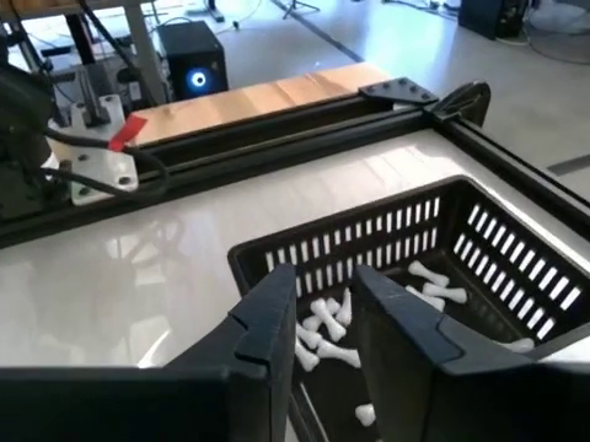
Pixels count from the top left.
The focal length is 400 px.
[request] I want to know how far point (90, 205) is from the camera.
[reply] 30.5 cm
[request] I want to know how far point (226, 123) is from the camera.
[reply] 38.4 cm
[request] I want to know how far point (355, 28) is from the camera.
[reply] 315.4 cm
